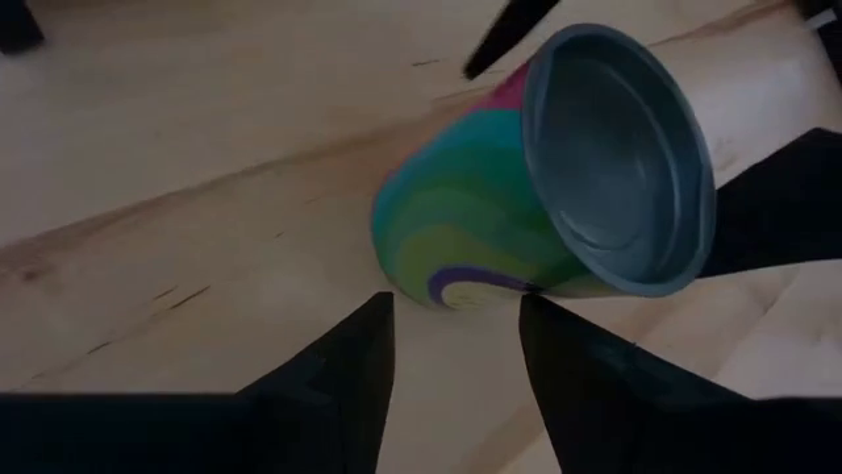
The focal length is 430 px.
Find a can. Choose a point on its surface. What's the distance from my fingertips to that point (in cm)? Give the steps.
Where the fingertips would meet: at (463, 315), depth ≈ 11.0 cm
Can: at (550, 202), depth ≈ 8.3 cm
Forward = object depth - fingertip depth = 8.3 - 11.0 = -2.7 cm
Right of the fingertips ≈ 1.4 cm
Down from the fingertips ≈ -2.7 cm
Total distance = sqrt(forward^2 + right^2 + down^2) = sqrt((-2.7)^2 + 1.4^2 + (-2.7)^2) = 4.1 cm
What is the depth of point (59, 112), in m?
0.117
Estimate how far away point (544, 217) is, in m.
0.083
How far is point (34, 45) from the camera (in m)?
0.117
